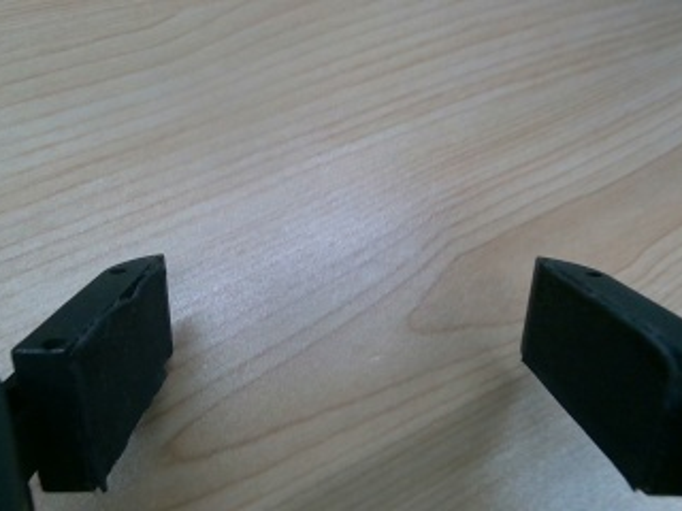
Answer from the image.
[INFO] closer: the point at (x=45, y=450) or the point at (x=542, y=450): The point at (x=45, y=450)
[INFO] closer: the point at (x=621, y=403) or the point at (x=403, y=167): The point at (x=621, y=403)
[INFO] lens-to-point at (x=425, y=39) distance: 0.16 m
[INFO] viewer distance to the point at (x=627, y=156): 0.15 m
